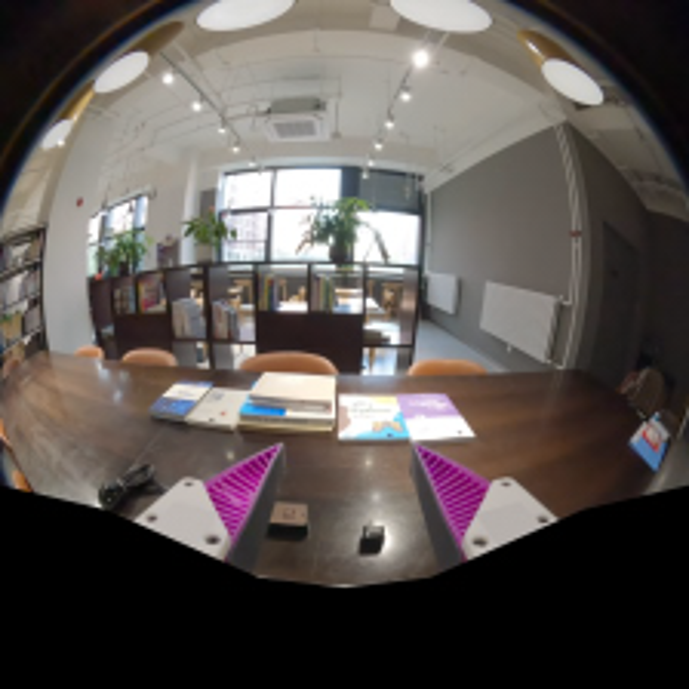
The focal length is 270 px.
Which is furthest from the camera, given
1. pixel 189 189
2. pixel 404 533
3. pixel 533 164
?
pixel 189 189

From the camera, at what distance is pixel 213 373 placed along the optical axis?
1.048 m

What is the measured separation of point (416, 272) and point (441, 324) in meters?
3.873

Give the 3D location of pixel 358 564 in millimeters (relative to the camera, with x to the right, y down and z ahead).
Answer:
(22, 370, 334)

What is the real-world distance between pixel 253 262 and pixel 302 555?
1.832 metres

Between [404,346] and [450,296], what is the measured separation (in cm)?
339.0

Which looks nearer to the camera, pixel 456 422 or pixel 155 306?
pixel 456 422

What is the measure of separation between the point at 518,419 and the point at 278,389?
802mm

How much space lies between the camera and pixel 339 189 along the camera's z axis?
574.0 centimetres

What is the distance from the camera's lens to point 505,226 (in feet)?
9.928

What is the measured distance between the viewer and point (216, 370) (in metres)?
1.080

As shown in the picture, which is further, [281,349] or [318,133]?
[318,133]

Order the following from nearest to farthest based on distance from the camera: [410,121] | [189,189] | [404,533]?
[404,533]
[410,121]
[189,189]

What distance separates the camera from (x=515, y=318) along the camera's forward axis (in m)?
2.874

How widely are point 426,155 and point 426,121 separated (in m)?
1.474

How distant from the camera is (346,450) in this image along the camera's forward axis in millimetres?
649

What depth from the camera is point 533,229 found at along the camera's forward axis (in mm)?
2455

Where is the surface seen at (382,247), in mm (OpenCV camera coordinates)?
(285, -724, 1928)

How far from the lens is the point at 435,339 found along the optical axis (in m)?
4.782

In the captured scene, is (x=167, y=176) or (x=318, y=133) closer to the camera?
(x=318, y=133)

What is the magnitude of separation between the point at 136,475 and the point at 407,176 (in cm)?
719.2

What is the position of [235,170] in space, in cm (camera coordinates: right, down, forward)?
(-278.4, -438.8, 535.0)

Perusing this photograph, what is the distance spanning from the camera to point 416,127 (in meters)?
3.606
